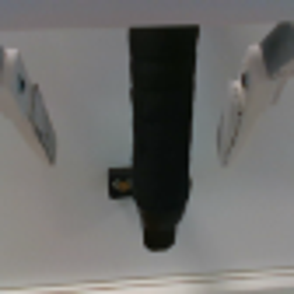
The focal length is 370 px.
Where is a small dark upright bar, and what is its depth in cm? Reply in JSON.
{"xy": [162, 131], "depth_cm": 17.4}
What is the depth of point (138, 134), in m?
0.180
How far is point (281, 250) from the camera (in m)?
0.338
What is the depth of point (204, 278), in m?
0.335
